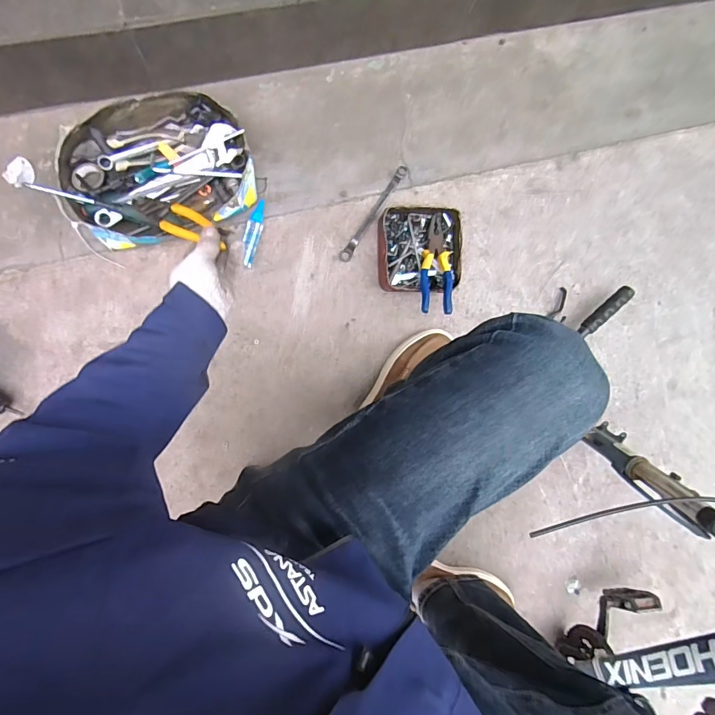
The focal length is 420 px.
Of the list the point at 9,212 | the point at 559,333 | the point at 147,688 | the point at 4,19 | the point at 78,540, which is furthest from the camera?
the point at 9,212

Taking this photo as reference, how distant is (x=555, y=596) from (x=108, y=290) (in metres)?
1.081

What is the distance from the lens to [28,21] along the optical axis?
58.5cm

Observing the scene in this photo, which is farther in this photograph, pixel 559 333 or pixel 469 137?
pixel 469 137

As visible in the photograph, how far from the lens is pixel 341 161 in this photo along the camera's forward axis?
32.03 inches

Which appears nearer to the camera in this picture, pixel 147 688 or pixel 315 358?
pixel 147 688

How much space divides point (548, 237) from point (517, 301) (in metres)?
0.151

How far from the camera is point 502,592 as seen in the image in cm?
85.3

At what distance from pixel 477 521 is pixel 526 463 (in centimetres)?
58.8

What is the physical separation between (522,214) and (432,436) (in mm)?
684

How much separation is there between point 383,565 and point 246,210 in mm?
639

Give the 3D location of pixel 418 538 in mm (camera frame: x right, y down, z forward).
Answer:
(58, 172, 399)

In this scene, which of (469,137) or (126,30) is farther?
(469,137)

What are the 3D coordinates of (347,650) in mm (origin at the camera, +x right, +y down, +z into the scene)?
(-5, 158, 226)

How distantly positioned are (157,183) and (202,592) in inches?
28.28

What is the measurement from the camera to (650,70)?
90.6 cm

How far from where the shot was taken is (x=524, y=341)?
363 mm

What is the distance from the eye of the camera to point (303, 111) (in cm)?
80.4

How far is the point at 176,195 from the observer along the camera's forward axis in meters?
0.745

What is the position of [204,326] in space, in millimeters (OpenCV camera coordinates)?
(-182, -37, 497)

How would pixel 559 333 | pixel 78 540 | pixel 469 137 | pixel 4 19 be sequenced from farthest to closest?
pixel 469 137, pixel 4 19, pixel 559 333, pixel 78 540

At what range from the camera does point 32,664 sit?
0.464 feet

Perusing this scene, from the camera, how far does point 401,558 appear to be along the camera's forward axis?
1.314 ft
